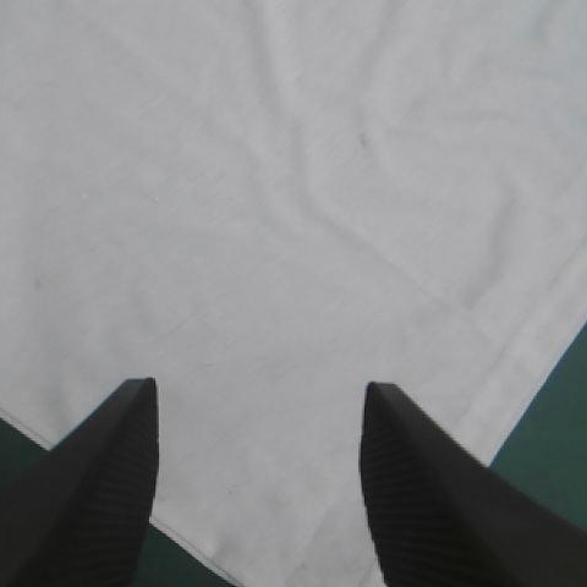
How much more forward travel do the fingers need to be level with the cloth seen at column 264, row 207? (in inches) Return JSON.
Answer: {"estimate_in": 6.8}
